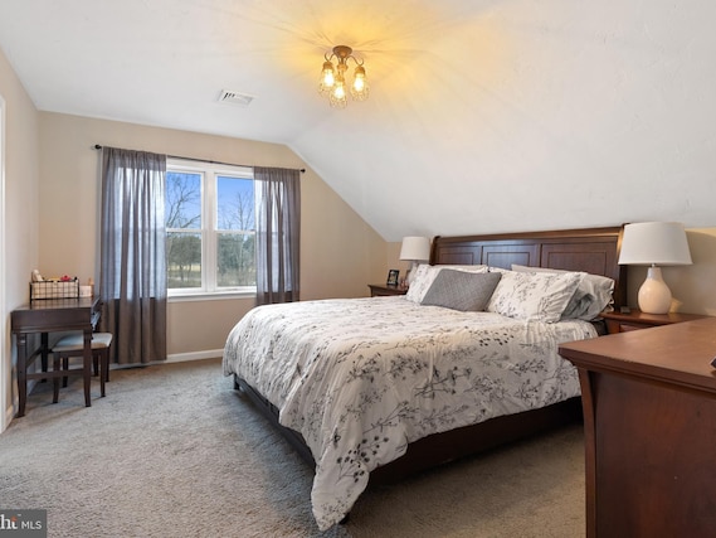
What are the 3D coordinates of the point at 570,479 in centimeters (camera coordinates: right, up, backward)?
(108, -107, -202)

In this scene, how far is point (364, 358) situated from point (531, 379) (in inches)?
42.3

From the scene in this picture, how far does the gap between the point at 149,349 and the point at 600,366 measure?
161 inches

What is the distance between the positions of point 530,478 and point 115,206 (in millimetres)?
3998

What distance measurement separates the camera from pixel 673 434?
2.43 feet

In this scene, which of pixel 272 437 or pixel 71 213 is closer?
pixel 272 437

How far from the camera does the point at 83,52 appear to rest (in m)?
2.65

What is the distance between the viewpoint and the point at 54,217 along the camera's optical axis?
368 cm

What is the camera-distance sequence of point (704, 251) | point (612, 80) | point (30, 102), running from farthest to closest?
point (30, 102) > point (704, 251) > point (612, 80)

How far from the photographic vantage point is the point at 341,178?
4682 mm

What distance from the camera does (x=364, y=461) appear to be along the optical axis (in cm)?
169

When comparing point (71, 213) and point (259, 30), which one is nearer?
point (259, 30)

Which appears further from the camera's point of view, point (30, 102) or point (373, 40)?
point (30, 102)

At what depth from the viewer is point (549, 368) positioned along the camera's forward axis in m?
2.33

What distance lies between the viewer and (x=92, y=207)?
382 cm

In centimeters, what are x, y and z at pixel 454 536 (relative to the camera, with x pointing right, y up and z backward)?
(39, -108, -162)

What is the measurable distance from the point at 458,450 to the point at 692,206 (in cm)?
211

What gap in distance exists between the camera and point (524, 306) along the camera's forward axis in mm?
2724

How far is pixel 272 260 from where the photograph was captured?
452 centimetres

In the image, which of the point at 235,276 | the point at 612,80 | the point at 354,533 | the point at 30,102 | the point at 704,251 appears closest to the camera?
the point at 354,533

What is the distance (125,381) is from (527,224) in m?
3.81

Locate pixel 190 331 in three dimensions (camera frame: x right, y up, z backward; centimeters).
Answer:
(-178, -67, -427)

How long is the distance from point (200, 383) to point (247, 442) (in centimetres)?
127
